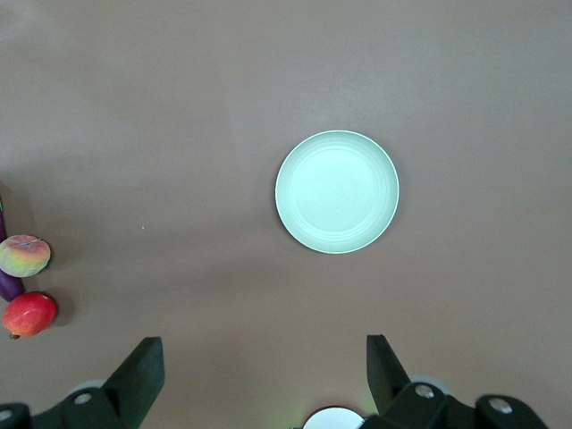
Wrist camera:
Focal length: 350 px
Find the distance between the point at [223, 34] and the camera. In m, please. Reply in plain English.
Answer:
The point at [223, 34] is at a depth of 0.606 m.
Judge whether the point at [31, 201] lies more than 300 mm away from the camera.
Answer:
yep
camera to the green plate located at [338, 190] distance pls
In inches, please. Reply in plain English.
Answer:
The green plate located at [338, 190] has a depth from the camera of 25.4 in.
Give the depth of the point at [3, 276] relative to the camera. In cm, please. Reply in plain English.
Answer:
The range from the camera to the point at [3, 276] is 64.1 cm.
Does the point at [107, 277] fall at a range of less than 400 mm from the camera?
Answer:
nope
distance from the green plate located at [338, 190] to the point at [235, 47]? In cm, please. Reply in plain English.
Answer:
A straight line from the green plate located at [338, 190] to the point at [235, 47] would be 31.5 cm long.
